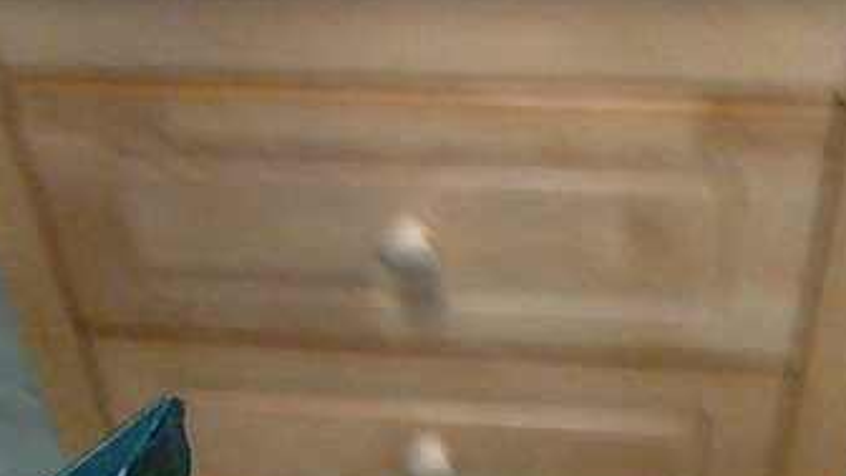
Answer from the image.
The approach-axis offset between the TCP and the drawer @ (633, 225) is 32.7 cm.
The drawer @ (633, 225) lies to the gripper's right.
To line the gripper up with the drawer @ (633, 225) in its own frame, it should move 5.2 cm right and 17.8 cm down.
